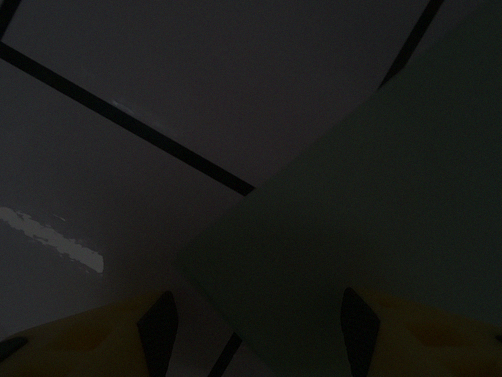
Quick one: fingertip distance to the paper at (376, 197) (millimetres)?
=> 50 millimetres
